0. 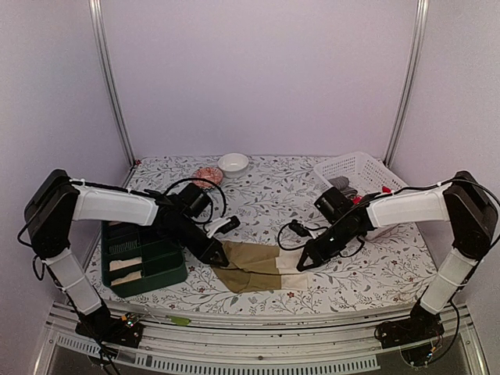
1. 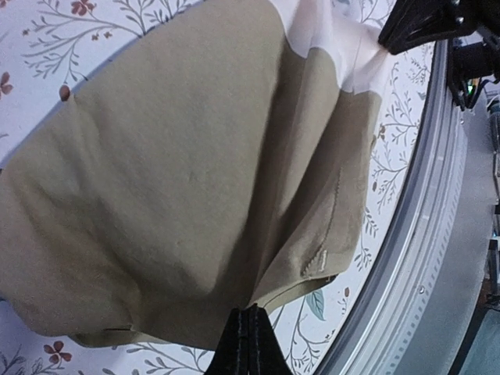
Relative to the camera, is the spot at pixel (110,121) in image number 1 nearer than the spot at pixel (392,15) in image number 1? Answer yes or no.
Yes
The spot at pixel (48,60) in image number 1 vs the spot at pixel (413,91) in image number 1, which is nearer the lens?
spot at pixel (48,60) in image number 1
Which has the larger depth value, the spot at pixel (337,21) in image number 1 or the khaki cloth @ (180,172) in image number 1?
spot at pixel (337,21) in image number 1
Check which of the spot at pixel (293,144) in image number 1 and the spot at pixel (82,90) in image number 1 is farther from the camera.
spot at pixel (293,144) in image number 1
